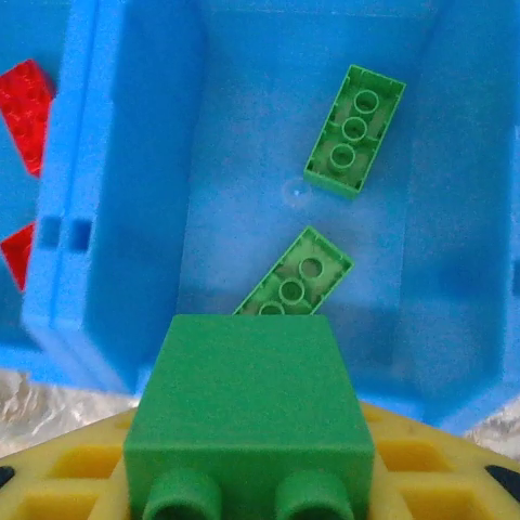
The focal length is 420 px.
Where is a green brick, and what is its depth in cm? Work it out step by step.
Location: (248, 400)
Edge pixels: (134, 417), (363, 417)
Size in the image = 363 - 134 = 229 px
True size ≈ 3.2 cm
Depth = focal length · true size / size in the image = 420 · 3.2 / 229 = 5.9 cm
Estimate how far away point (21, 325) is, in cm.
25.4
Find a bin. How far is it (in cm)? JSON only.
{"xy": [469, 315], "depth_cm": 15.0}
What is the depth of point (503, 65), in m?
0.144
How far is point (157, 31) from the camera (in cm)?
17.8
